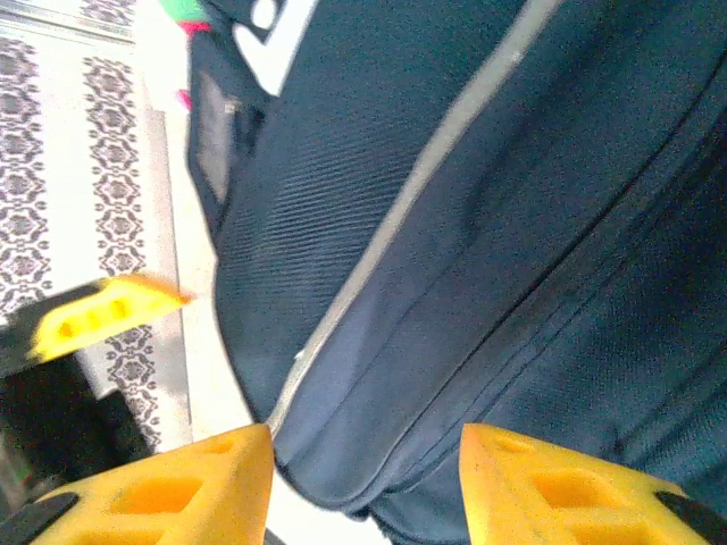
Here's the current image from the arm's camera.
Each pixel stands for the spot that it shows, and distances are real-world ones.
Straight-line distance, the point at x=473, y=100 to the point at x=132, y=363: 74.9 cm.
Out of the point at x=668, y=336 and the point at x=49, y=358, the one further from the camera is the point at x=49, y=358.
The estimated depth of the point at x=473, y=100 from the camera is 12.3 cm.
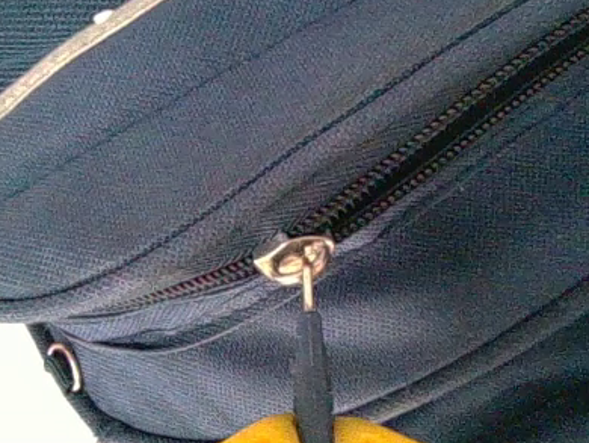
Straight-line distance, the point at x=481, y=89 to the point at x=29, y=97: 9.0 cm.
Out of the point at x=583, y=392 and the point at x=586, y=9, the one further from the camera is the point at x=583, y=392.
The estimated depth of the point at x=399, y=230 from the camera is 11.4 cm.
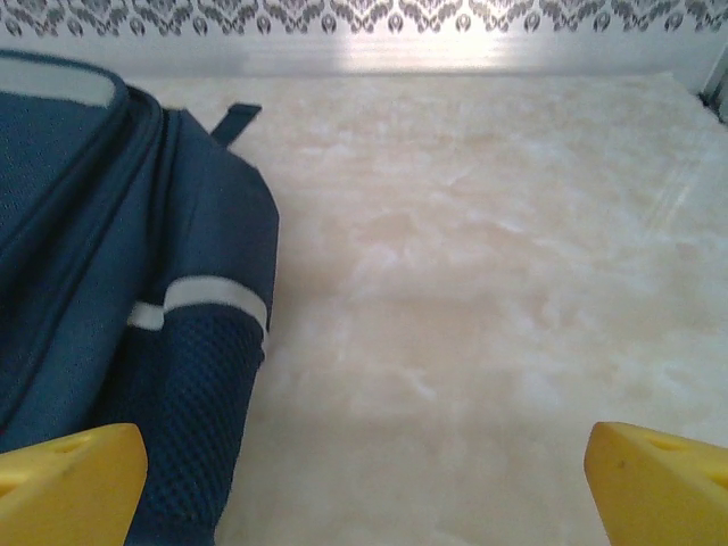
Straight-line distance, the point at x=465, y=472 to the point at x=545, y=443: 3.5 cm.
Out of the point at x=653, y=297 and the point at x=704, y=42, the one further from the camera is the point at x=704, y=42.
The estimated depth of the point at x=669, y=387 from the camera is 19.0 cm.
